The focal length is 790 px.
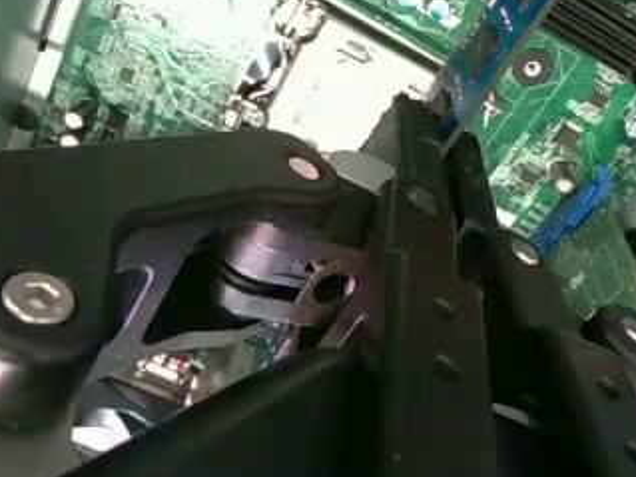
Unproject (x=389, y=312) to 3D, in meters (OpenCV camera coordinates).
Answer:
(0.008, 0.009, 0.092)

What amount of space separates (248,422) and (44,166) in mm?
38

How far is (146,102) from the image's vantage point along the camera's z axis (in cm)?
25.0

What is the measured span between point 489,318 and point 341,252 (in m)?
0.024

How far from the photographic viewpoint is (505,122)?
0.791 feet

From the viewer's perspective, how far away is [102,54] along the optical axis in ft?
0.795

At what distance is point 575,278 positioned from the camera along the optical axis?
230mm

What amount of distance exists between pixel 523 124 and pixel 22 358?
199 mm

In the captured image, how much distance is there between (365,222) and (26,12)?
145 millimetres

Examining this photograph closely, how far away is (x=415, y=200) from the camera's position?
12.3 centimetres

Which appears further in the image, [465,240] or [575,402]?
[465,240]

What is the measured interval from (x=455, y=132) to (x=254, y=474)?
3.87 inches

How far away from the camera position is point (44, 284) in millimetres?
76

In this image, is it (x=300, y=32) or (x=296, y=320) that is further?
(x=300, y=32)

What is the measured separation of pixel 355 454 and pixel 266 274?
1.67 inches

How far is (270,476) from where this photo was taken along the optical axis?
73 millimetres

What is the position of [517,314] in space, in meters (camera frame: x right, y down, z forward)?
(0.028, 0.011, 0.111)

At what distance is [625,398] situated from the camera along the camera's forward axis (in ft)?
0.308

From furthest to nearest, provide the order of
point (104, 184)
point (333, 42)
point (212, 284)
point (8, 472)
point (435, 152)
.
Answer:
point (333, 42)
point (435, 152)
point (212, 284)
point (104, 184)
point (8, 472)

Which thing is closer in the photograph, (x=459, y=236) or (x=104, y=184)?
(x=104, y=184)

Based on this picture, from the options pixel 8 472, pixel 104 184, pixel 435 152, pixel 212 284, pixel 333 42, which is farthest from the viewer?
pixel 333 42

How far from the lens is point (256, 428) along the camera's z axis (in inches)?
3.04

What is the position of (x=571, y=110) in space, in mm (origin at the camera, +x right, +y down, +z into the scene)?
(78, -39, 237)
